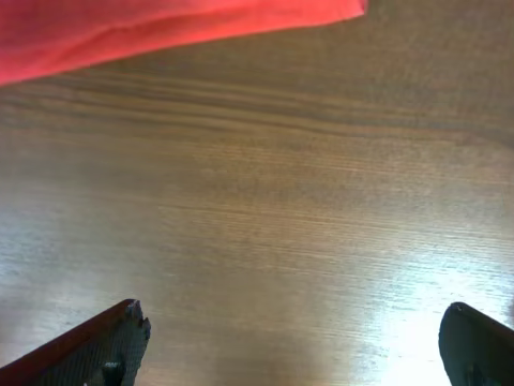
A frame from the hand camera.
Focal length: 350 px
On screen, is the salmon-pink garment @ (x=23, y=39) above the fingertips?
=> yes
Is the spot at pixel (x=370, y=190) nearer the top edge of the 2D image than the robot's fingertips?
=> yes
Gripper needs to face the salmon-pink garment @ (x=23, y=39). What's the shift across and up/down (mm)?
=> left by 219 mm, up by 68 mm
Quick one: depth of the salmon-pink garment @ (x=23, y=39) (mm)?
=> ~277 mm
